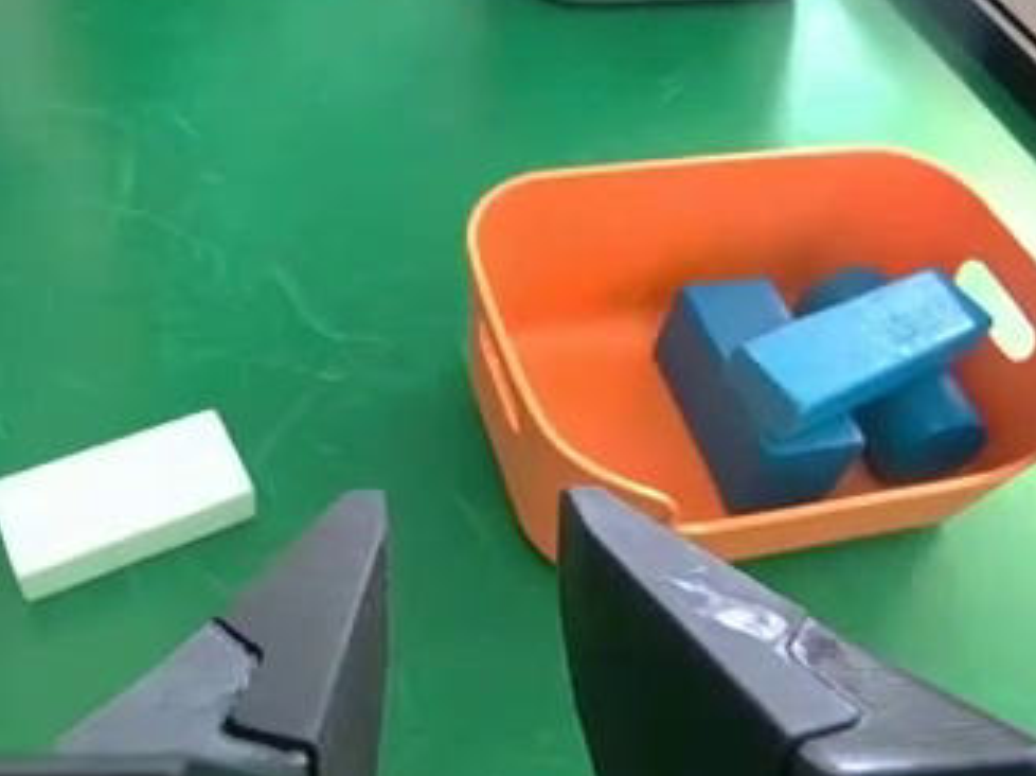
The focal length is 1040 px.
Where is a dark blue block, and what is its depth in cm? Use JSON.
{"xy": [888, 338], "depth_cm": 27.1}
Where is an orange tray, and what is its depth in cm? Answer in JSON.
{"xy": [589, 236], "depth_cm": 29.4}
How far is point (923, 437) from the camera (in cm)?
27.2
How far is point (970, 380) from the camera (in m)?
0.29
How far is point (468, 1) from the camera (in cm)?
43.8
